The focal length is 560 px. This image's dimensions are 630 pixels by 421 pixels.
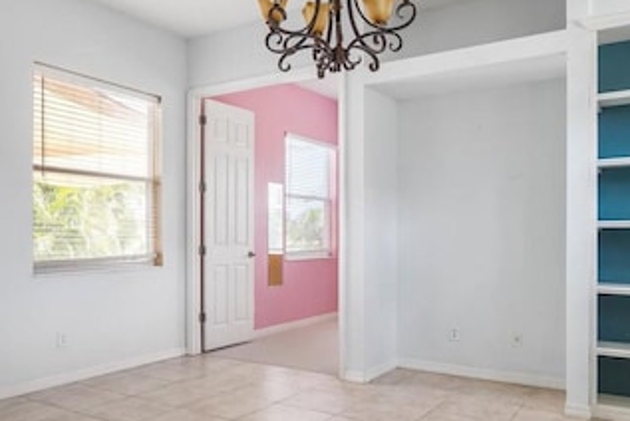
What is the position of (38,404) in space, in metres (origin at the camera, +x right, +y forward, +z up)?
(-1.95, 3.73, -1.36)

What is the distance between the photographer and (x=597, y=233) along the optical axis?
3796mm

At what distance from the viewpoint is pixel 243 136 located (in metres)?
6.23

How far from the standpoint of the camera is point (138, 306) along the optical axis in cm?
497

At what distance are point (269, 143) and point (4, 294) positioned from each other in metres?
3.78

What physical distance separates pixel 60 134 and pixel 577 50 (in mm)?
3831

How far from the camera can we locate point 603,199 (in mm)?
4071

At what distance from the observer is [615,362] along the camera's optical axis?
4.06m

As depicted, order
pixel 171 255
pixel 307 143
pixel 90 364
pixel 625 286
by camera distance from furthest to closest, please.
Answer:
pixel 307 143 > pixel 171 255 > pixel 90 364 > pixel 625 286

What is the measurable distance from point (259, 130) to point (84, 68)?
8.20ft

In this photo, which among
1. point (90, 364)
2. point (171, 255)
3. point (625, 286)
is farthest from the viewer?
point (171, 255)

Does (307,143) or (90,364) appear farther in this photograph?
(307,143)

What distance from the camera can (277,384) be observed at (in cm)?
444

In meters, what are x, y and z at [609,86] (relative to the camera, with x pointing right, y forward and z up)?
(1.98, 4.09, 0.83)

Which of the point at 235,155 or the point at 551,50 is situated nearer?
the point at 551,50

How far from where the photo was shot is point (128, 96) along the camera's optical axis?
5.05m

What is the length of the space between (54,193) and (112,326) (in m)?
1.23

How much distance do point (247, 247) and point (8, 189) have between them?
275cm

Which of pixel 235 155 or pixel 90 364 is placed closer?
pixel 90 364

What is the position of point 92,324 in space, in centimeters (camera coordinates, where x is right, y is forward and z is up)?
(-188, 453, -96)

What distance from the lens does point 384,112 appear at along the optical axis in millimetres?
4995

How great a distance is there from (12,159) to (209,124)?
83.4 inches

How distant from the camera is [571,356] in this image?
3807 mm
